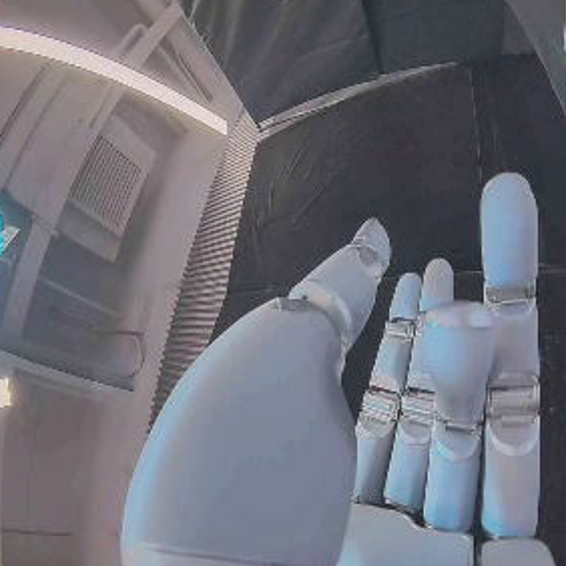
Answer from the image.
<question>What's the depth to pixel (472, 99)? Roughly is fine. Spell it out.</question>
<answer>seventy-three centimetres</answer>
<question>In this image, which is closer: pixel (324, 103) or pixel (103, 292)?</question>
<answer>pixel (324, 103)</answer>
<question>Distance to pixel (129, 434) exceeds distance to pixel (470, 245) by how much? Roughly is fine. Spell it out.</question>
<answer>ninety-three centimetres</answer>
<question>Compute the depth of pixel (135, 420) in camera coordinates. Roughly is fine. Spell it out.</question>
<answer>one hundred fifty-eight centimetres</answer>
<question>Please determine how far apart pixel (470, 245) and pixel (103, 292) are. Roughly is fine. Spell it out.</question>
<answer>one hundred eighty-five centimetres</answer>
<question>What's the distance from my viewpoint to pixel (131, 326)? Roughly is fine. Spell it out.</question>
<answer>one hundred sixty-six centimetres</answer>
